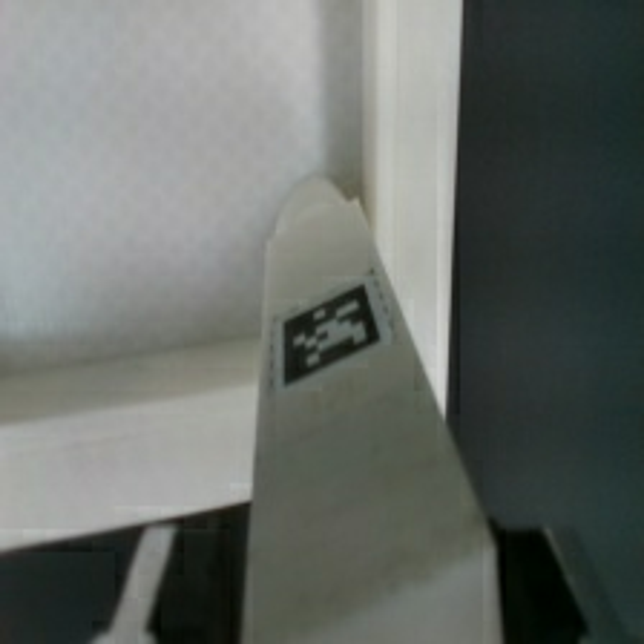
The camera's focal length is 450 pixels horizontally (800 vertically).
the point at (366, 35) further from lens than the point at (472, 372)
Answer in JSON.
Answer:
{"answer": false}
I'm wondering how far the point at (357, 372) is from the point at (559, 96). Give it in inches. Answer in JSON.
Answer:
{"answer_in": 5.5}
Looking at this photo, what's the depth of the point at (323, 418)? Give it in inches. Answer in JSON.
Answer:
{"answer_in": 3.3}
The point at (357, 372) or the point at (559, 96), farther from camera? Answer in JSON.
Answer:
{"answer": "point at (559, 96)"}
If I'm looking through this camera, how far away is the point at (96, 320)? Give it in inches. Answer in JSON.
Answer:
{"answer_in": 6.9}
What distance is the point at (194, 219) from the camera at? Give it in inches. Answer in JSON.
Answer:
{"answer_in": 6.8}
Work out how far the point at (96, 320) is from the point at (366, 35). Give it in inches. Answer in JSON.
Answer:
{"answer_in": 4.7}
